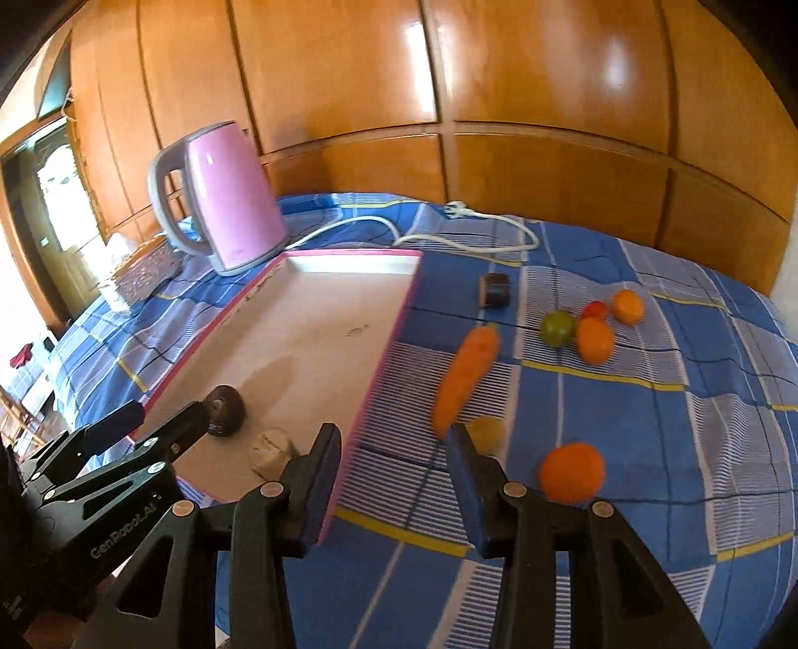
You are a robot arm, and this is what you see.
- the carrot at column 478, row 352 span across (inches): 0.9
